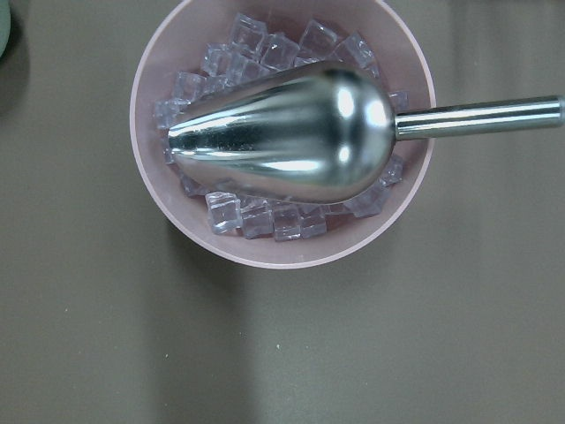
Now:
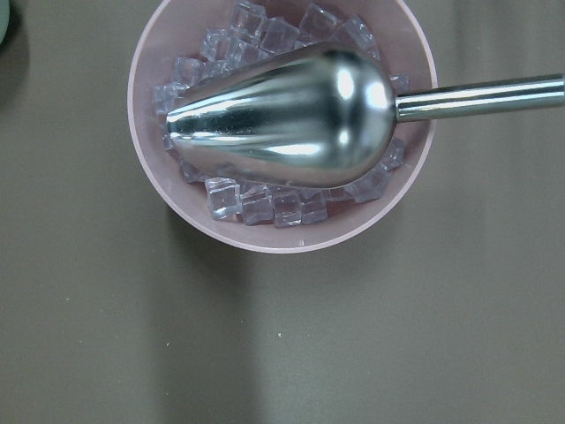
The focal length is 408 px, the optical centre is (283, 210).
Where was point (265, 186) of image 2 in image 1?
[265, 201]
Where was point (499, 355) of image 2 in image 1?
[495, 368]
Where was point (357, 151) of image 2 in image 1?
[357, 168]
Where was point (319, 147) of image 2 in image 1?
[319, 164]
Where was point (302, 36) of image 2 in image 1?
[302, 52]
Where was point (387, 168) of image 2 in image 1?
[385, 183]
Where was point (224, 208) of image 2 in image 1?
[224, 223]
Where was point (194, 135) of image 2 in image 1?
[196, 151]
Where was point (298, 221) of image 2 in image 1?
[298, 235]
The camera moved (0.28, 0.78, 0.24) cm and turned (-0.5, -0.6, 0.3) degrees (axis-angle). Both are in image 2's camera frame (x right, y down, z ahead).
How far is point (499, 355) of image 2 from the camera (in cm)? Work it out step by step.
Match in image 1: (495, 368)
Lens distortion: small
Corrected for the turn = (495, 368) rotated by (0.5, 0.6, -0.3) degrees = (501, 364)
Disparity in y = 364 - 355 = 9 px, too small to triangulate
Depth by eye ≈ 35.5 cm
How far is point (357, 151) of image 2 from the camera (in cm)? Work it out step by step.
Match in image 1: (357, 168)
Lens distortion: small
Corrected for the turn = (357, 168) rotated by (0.5, 0.6, -0.3) degrees = (361, 164)
Disparity in y = 164 - 151 = 13 px
Pixels from centre = 164 - 210 = -46 px
Depth = (focal length · move down - pixels from centre · move ahead) / disparity = (408 · 0.78 - (-46) · 0.24) / 13 = (318.24 - (-11.04)) / 13 = 329.28 / 13 = 25.3 cm
